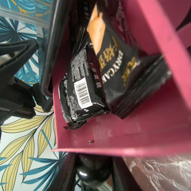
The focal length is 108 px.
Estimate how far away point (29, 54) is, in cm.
14.4
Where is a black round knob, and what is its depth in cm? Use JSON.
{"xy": [91, 172], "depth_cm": 7.6}
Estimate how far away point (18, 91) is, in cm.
19.9
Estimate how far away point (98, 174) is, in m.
0.076
